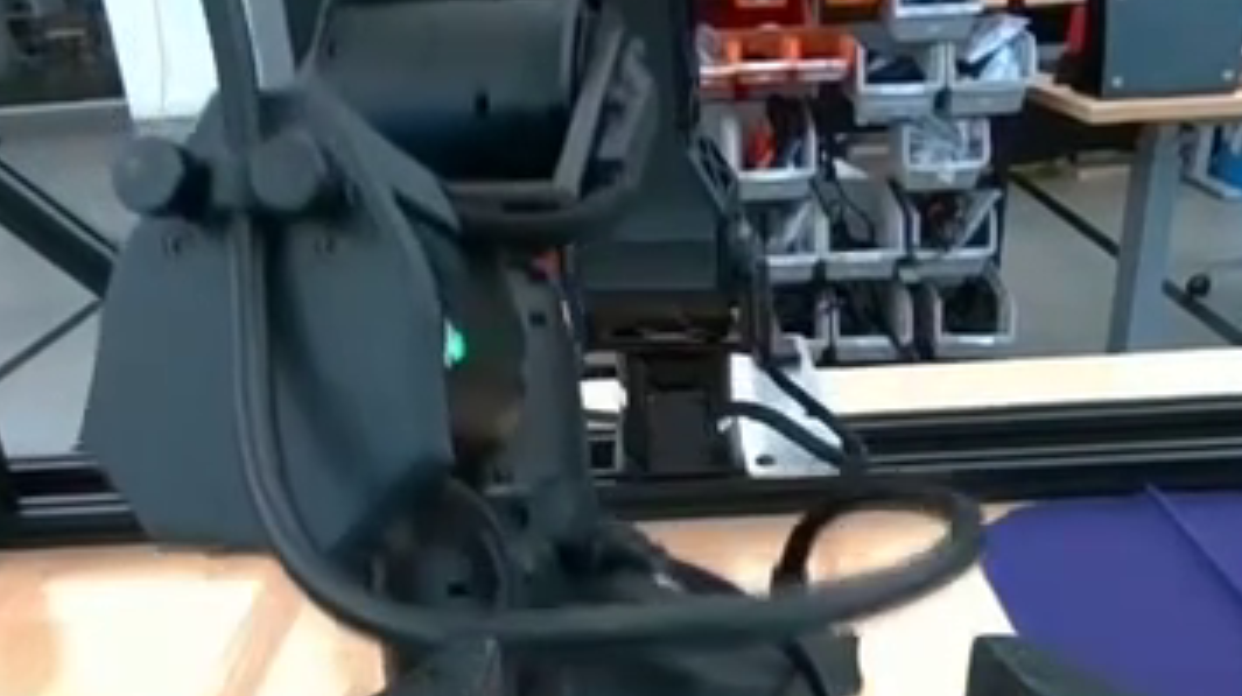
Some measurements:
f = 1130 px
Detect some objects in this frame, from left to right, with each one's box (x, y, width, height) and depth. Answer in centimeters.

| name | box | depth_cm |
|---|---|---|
| gray storage bin | [850, 42, 98, 84] | 197.7 |
| gray storage bin | [889, 115, 105, 77] | 200.5 |
| gray storage bin | [945, 21, 94, 94] | 194.0 |

